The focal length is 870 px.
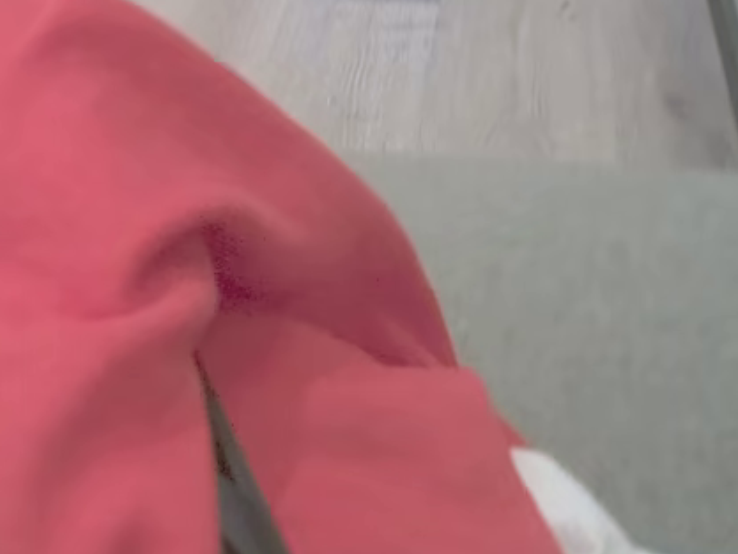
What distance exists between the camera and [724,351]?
0.872 ft

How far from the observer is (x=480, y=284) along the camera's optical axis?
0.928 feet

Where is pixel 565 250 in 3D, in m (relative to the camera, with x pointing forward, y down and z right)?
(0.297, -0.008, 0.058)

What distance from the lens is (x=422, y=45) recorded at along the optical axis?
1.069 metres

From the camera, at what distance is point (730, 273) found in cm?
29.2

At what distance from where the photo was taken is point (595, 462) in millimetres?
236

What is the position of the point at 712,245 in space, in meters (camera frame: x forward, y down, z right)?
(0.301, -0.010, 0.100)

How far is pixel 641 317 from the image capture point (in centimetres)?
27.4

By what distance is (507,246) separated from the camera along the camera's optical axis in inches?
11.69

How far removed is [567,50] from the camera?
3.500ft

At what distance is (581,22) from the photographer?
3.640 feet
